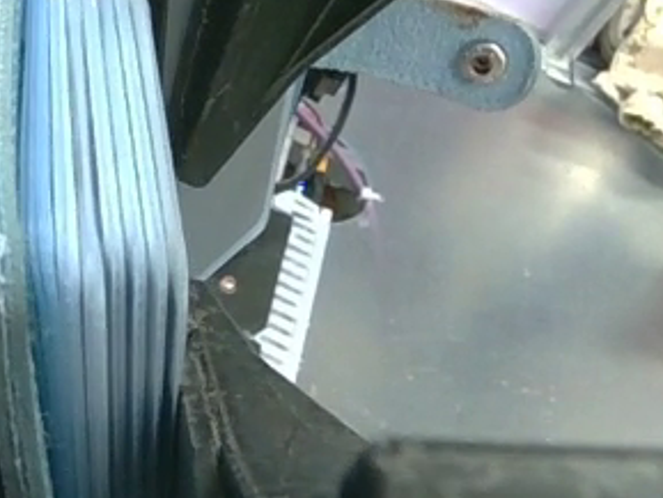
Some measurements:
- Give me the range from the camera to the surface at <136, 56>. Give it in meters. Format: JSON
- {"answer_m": 0.112}
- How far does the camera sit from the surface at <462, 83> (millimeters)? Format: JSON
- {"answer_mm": 221}
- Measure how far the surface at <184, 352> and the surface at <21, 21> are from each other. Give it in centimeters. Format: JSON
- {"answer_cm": 4.2}
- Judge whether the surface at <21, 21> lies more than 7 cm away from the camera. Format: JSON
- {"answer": true}
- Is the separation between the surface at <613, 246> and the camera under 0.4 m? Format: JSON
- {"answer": false}
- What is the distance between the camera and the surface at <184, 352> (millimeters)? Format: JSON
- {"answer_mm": 102}
